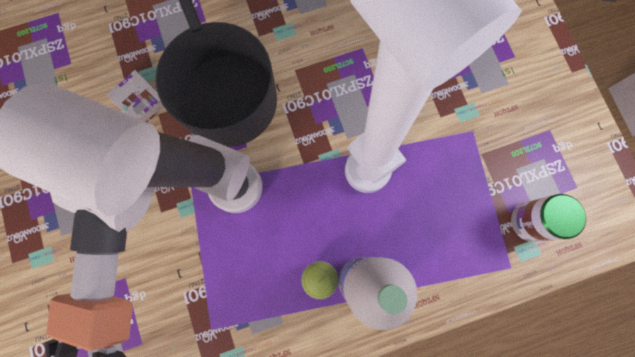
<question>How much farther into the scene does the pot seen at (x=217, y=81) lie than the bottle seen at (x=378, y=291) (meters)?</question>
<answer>0.361 m more distance.</answer>
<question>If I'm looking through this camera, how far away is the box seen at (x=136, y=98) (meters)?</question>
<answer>That's 0.780 m.</answer>
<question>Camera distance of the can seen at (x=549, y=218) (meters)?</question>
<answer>Roughly 0.653 m.</answer>
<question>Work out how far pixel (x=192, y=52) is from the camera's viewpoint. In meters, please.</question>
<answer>Somewhere near 0.771 m.</answer>
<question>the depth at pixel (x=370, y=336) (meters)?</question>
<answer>0.725 m, roughly.</answer>
